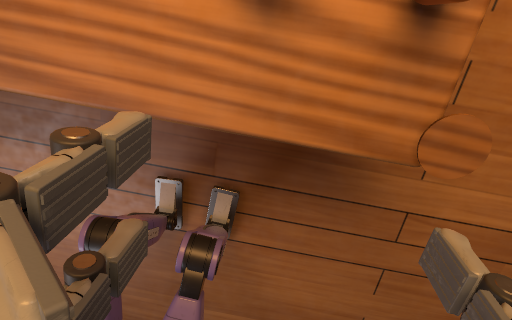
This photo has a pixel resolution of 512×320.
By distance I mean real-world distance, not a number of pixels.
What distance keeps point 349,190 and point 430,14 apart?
2.360 feet

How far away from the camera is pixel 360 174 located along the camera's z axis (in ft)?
3.633

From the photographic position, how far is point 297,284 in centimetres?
132.2

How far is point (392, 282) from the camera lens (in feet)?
4.185

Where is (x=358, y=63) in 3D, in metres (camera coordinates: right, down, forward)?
(0.166, -0.156, 0.533)

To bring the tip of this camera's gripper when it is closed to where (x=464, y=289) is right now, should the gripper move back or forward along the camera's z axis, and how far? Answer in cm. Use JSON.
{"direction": "back", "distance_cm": 3.0}

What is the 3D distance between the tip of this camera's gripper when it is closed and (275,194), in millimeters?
1022

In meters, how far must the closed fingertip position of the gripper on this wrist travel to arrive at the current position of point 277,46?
0.437

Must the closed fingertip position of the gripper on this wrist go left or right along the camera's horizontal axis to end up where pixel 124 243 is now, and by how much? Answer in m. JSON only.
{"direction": "left", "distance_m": 0.071}

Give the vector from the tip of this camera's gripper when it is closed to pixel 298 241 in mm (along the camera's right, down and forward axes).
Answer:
(146, 281, 1087)

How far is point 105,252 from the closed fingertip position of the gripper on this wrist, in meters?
0.079

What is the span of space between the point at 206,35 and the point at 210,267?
46.6 cm

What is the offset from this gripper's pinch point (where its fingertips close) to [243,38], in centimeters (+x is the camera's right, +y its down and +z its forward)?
(-3.4, -22.3, 38.2)

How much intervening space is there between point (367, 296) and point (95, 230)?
1070 mm

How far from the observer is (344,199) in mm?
1150

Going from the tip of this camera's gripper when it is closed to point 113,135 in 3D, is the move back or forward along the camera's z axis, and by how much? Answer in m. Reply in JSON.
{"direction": "back", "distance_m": 0.039}

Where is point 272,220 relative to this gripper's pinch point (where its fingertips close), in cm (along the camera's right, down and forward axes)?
(4.7, 19.7, 106.1)

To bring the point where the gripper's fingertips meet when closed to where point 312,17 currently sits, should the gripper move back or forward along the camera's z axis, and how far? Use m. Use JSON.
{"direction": "forward", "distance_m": 0.361}

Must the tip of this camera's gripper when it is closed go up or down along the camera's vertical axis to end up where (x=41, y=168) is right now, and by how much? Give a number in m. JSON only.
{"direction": "up", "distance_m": 0.024}

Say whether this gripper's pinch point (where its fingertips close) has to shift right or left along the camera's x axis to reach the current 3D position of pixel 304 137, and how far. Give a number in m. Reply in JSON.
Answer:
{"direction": "right", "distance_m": 0.073}
